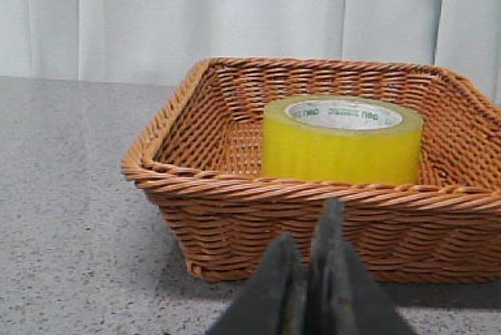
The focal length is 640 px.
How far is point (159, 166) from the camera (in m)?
0.302
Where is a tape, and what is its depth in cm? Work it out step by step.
Position in the image: (322, 136)
Opposite edges: (262, 135), (420, 141)
Size in the image = sqrt((420 - 262)**2 + (141 - 135)**2) = 158 px
Real size ~ 10.4 cm
Distance = focal length * real size / size in the image = 640 * 10.4 / 158 = 42.1 cm
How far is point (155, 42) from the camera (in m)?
0.771
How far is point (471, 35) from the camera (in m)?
0.775
